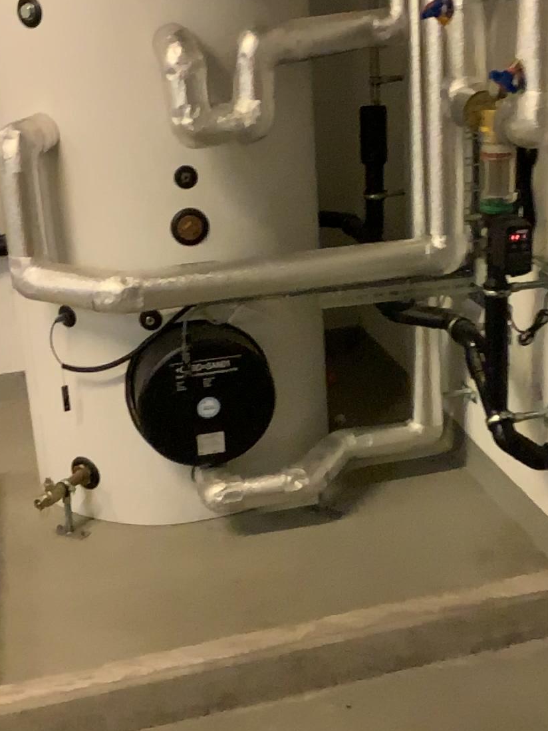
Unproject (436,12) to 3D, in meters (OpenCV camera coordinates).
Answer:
(0.42, -0.92, 2.68)

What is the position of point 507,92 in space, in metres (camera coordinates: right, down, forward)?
(0.51, -0.60, 2.26)

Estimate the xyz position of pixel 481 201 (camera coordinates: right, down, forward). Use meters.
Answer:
(0.51, -0.40, 2.56)

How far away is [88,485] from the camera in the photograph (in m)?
3.27

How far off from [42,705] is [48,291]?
1065 mm

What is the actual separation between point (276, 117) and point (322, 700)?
5.05 feet

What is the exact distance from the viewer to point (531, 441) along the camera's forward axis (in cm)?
291

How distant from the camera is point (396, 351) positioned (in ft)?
13.5

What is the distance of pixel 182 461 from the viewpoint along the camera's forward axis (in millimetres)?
3084

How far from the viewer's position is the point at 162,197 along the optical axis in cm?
287

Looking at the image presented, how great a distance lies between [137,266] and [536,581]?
1301 millimetres

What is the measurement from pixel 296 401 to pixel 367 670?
1.00 metres

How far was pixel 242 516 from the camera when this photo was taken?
3192mm

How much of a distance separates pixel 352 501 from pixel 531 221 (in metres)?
1.15

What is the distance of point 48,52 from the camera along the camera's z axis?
2.79 metres

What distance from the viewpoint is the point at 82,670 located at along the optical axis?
245 cm

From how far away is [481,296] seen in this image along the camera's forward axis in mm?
3000
